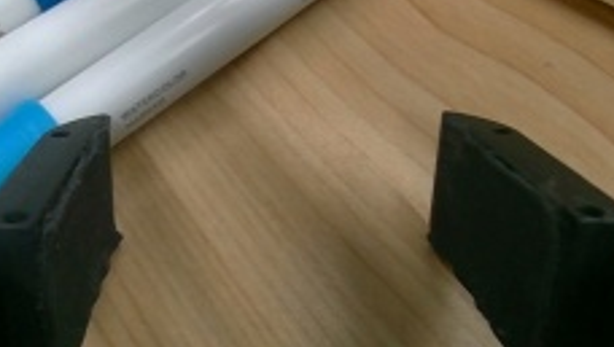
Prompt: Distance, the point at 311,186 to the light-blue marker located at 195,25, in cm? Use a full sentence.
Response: distance from the point at 311,186 to the light-blue marker located at 195,25 is roughly 3.8 cm

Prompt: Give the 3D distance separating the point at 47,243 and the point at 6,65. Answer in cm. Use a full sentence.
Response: Measured in 3D, the distance from the point at 47,243 to the point at 6,65 is 5.5 cm.

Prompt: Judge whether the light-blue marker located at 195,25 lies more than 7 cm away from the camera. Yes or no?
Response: yes

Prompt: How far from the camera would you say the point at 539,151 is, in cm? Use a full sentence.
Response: The camera sees the point at 539,151 at a depth of 8.1 cm.

